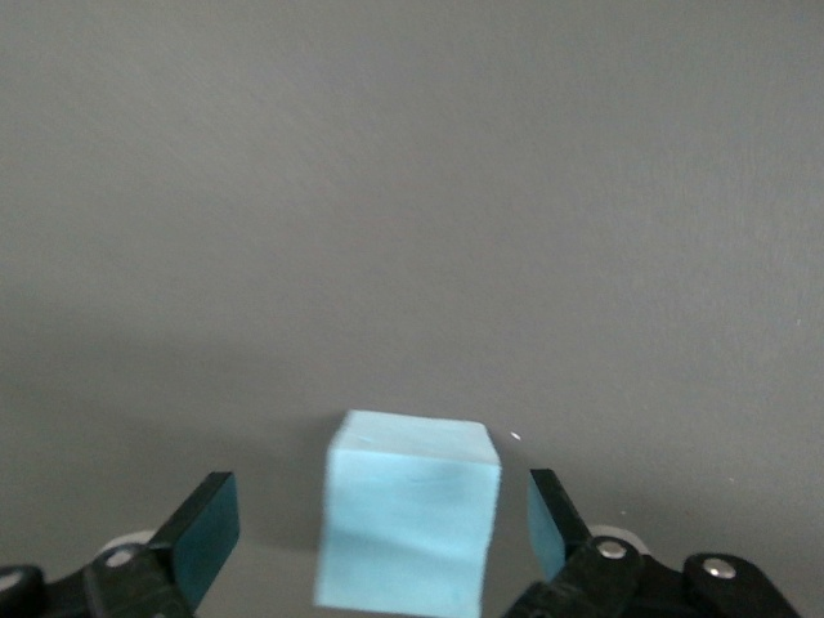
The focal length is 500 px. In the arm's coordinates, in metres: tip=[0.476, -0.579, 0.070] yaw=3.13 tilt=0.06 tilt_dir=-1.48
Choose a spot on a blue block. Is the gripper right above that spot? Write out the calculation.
Blue block: pixel (408, 515)
Where the gripper would land: (388, 481)
Offset right in the picture ≈ 0.007 m
Offset up in the picture ≈ -0.013 m
Picture right, in the arm's axes = (cos(yaw), sin(yaw)) = (cos(3.13), sin(3.13)) = (-1.000, 0.012)
Picture up, in the arm's axes = (-sin(yaw), cos(yaw)) = (-0.012, -1.000)
Move = offset right × picture right + offset up × picture up = 0.007 × (-1.000, 0.012) + (-0.013) × (-0.012, -1.000) = (-0.007, 0.013) m
New position = tip + move = (0.476, -0.579) + (-0.007, 0.013) = (0.469, -0.566) m
Length of the move = √((-0.007)² + 0.013²) = 0.015 m
Lined up (within 0.02 m)? 0.015 < 0.02, so yes
